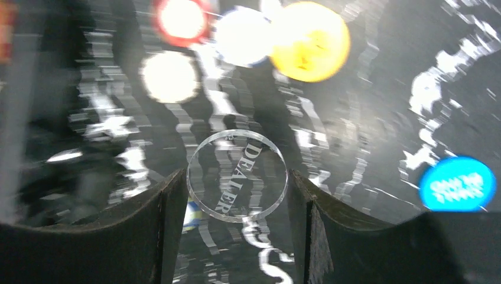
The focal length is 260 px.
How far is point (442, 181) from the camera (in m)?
0.194
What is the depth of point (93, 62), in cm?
20.3
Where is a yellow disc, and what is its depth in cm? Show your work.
Pixel: (308, 57)
Opposite edges: (274, 41), (350, 42)
Apparent size = √((350 - 274)² + (42 - 41)²) = 76 px
Real size ≈ 5.2 cm
Depth = focal length × real size / apparent size = 260 × 5.2 / 76 = 17.8 cm
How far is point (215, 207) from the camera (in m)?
0.164
